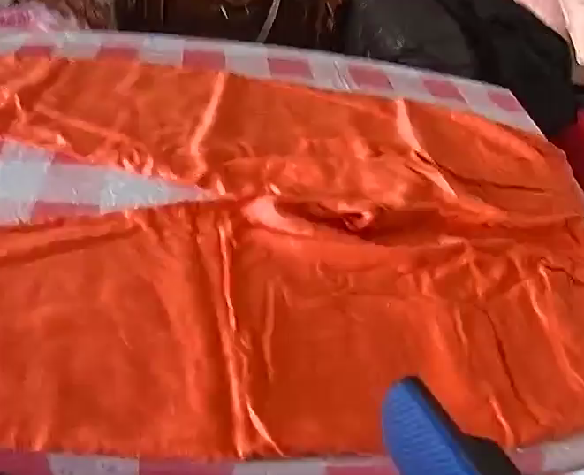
Q: Is the spot at (x=382, y=19) farther from the camera than the spot at (x=140, y=139)?
A: yes
Q: For this image, determine the depth of the spot at (x=210, y=400). (Unit: inches) Digits only.
A: 13.2
Q: What's the camera depth reading for the spot at (x=414, y=258)? (Unit: inches) Digits only.
A: 18.3
